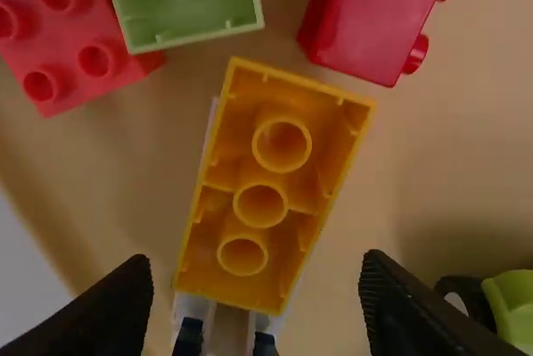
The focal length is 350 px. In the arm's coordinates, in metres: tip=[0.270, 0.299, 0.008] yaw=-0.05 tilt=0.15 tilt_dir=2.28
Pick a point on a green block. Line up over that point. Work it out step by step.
Green block: at (133, 7)
Going straight down, the gripper lands at: (257, 271)
Offset right in the image ≈ -0.028 m
Offset up in the image ≈ 0.068 m
Image right, in the arm's axes = (cos(yaw), sin(yaw)) = (cos(-0.05), sin(-0.05)) = (0.999, -0.050)
Image up, in the arm's axes = (-sin(yaw), cos(yaw)) = (0.050, 0.999)
Move = offset right × image right + offset up × image up = -0.028 × (0.999, -0.050) + 0.068 × (0.050, 0.999) = (-0.025, 0.069) m
Goal = tip + move = (0.270, 0.299) + (-0.025, 0.069) = (0.245, 0.368) m
Length of the move = √((-0.025)² + 0.069²) = 0.073 m
Lined up already (within 0.02 m)? 0.073 ≥ 0.02, so no
